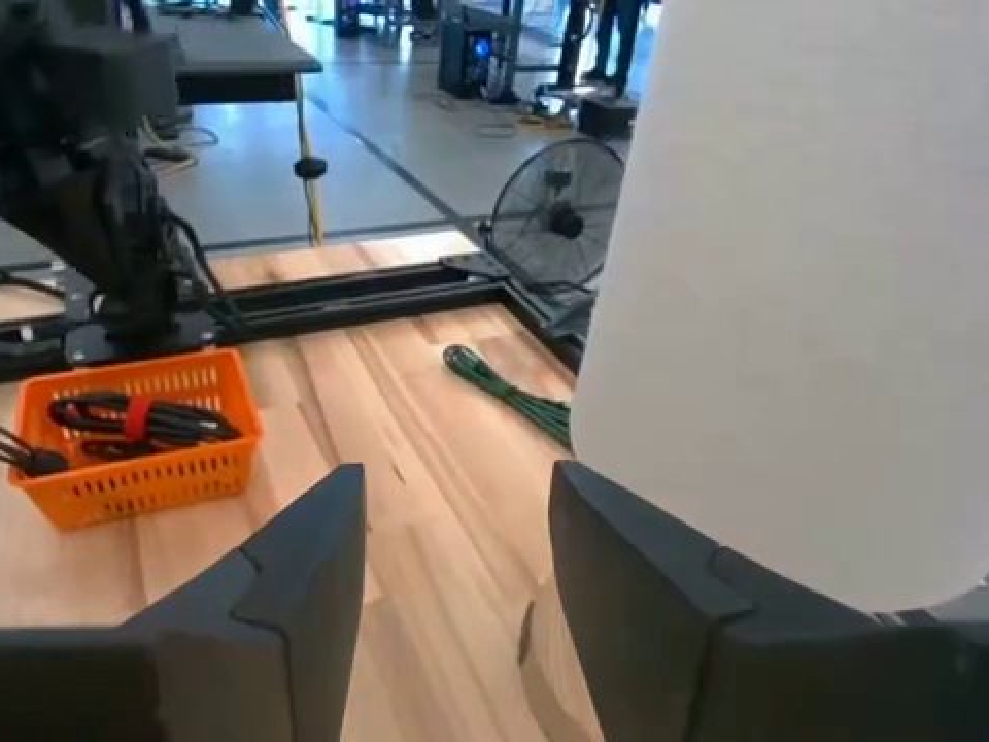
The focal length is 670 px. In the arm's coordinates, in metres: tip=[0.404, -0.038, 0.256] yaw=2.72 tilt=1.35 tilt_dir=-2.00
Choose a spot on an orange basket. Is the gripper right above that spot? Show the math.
Orange basket: pixel (110, 491)
Going straight down, the gripper lands: below the picture
Error right in the picture ≈ -0.186 m
Error up in the picture ≈ 0.231 m
Picture right, in the arm's axes = (cos(yaw), sin(yaw)) = (cos(2.72), sin(2.72)) = (-0.912, 0.409)
Picture up, in the arm's axes = (-sin(yaw), cos(yaw)) = (-0.409, -0.912)
Move = error right × picture right + error up × picture up = -0.186 × (-0.912, 0.409) + 0.231 × (-0.409, -0.912) = (0.075, -0.287) m
Goal = tip + move = (0.404, -0.038) + (0.075, -0.287) = (0.479, -0.325) m
Length of the move = √(0.075² + (-0.287)²) = 0.297 m
Lined up (within 0.02 m)? 0.297 ≥ 0.02, so no
